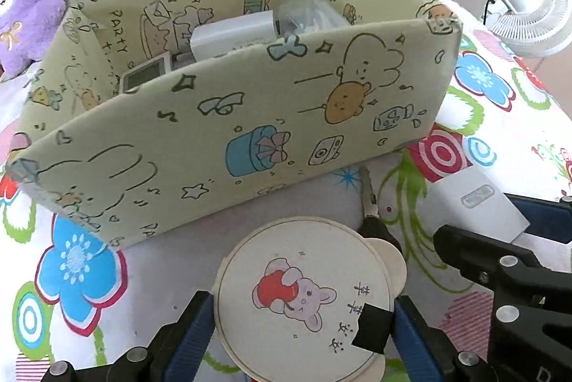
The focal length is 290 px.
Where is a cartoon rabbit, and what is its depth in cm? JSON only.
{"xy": [283, 290], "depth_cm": 11.6}
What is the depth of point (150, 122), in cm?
8.2
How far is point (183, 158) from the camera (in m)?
0.10
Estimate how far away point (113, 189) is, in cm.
10.1
